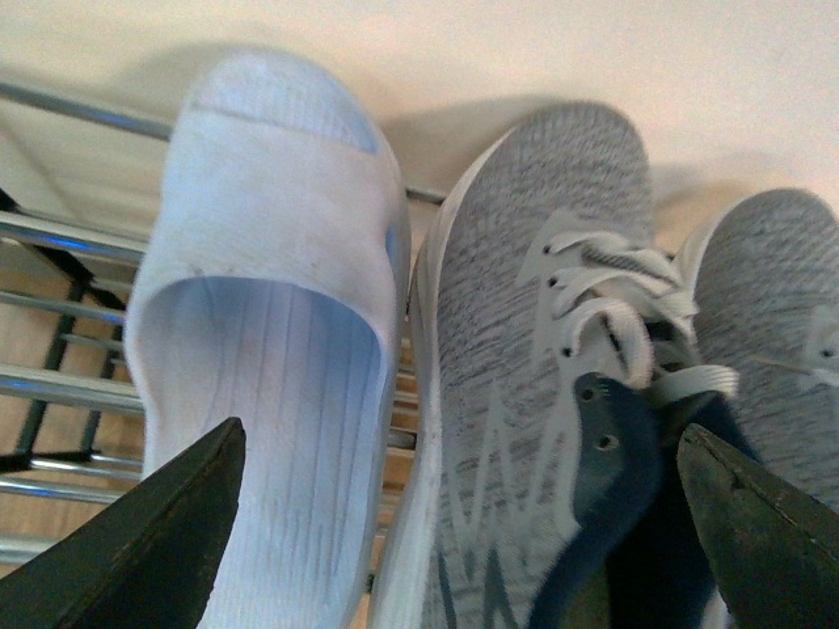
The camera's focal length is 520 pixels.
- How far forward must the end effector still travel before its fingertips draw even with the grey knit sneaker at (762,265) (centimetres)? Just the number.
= 14.4
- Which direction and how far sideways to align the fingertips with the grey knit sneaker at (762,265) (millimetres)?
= 150 right
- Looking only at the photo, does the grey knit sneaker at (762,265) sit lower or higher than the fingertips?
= higher
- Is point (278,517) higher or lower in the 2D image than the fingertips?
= lower
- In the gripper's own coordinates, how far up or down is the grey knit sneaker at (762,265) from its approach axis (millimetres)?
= 28 down
